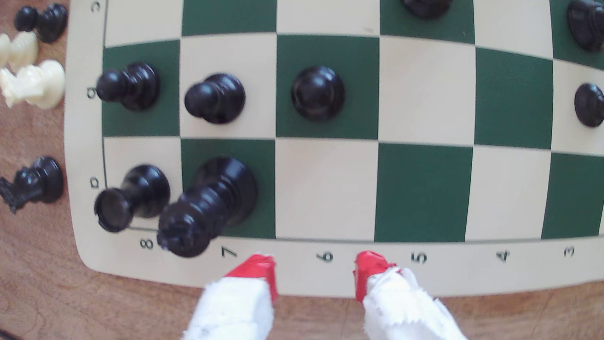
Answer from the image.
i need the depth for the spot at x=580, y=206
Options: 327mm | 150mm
150mm
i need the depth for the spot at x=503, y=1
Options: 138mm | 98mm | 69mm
138mm
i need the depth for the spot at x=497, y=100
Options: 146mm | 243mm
146mm
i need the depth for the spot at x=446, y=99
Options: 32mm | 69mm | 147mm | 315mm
147mm
